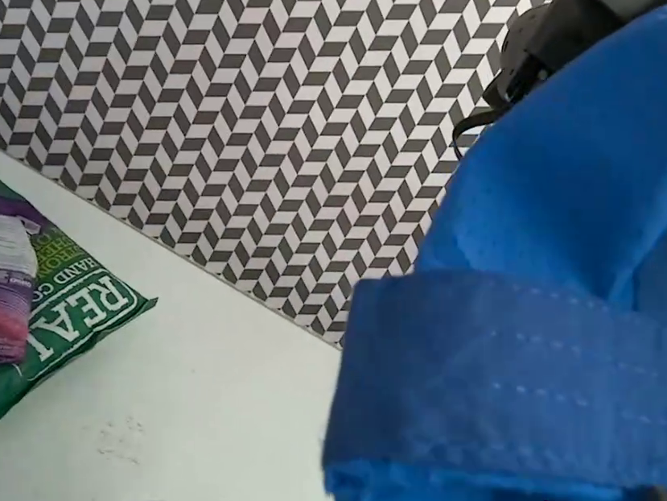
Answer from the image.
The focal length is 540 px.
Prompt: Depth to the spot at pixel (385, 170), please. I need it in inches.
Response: 27.7 in

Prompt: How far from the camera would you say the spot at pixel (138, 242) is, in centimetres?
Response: 70.5 cm

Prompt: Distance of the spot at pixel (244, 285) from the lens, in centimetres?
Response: 79.5 cm

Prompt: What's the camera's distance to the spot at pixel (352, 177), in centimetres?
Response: 71.1 cm

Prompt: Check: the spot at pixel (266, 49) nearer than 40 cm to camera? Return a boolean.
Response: False

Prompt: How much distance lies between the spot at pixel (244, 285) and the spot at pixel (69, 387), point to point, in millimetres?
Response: 328 mm

